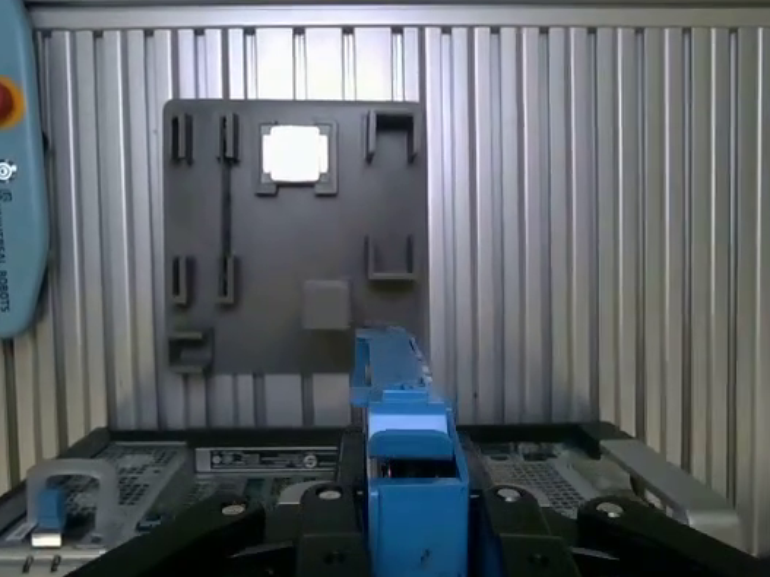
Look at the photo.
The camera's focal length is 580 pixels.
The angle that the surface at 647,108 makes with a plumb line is 90°.
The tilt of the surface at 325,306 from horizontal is 3°.
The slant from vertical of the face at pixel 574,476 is 1°.
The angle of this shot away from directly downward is 6°.
